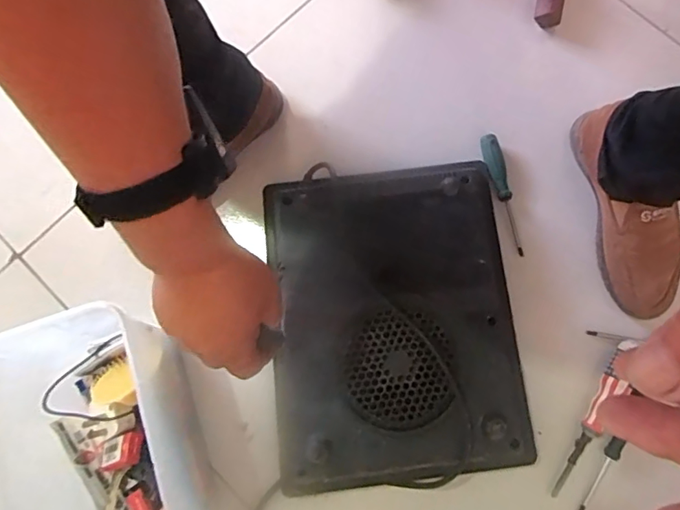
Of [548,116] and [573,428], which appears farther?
[548,116]

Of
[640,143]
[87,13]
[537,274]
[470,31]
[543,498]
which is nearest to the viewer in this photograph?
[87,13]

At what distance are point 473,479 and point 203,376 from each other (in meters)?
0.326

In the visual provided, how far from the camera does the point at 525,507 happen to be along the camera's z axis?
1.700 feet

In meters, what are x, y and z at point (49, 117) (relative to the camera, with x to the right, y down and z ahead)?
(-0.140, -0.068, 0.259)

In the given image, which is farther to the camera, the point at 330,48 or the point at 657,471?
the point at 330,48

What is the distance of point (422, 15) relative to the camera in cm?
68.2

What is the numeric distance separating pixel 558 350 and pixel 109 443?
49.8 centimetres

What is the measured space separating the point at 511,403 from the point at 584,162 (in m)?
0.293

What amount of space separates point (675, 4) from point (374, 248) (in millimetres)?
559

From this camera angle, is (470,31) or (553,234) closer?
(553,234)

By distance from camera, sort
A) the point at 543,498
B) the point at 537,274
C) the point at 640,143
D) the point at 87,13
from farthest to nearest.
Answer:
the point at 537,274 > the point at 543,498 > the point at 640,143 > the point at 87,13

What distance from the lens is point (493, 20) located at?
661 mm

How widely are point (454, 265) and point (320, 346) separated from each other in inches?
6.75

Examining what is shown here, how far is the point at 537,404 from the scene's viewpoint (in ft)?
1.786

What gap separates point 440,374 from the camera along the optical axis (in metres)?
0.507

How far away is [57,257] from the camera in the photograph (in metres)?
0.641

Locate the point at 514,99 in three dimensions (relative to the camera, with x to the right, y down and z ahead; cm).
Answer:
(24.4, -21.6, 65.4)

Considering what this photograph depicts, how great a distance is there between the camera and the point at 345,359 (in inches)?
20.87

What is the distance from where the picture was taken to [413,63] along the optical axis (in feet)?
2.283

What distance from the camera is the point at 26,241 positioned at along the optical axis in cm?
65.3

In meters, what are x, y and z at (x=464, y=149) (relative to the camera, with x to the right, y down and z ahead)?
(0.178, -0.151, 0.681)

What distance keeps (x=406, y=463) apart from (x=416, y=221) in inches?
10.11
